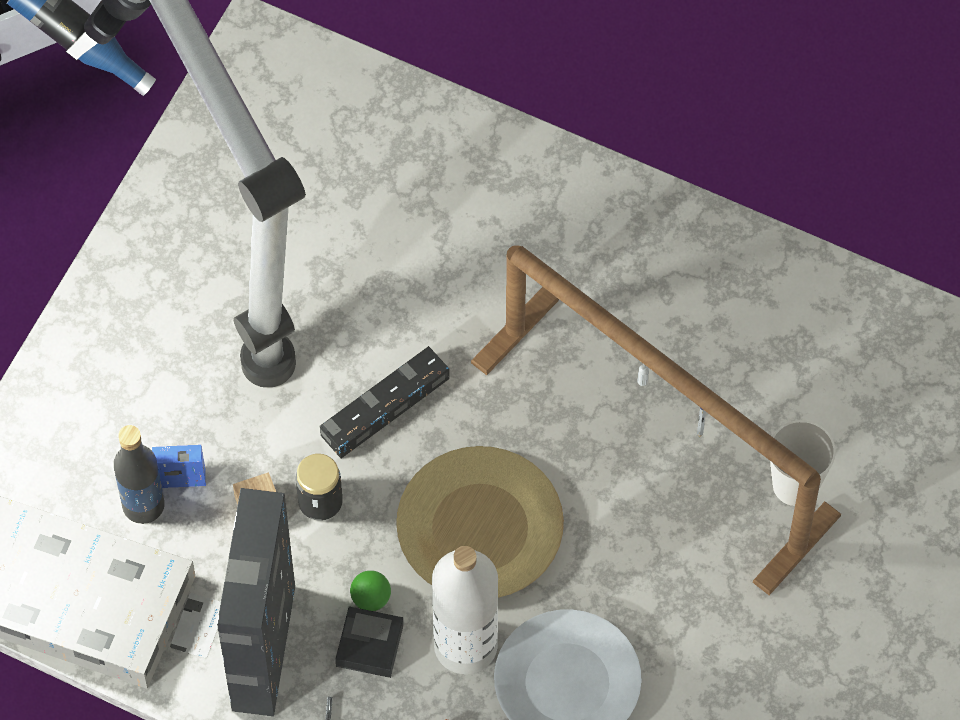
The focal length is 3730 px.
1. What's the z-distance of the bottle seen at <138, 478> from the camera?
Roughly 5.1 m
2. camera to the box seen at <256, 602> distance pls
Roughly 4.8 m
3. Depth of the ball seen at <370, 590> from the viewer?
Roughly 5.1 m
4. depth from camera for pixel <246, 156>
Roughly 4.8 m
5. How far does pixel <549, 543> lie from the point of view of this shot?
Roughly 5.2 m
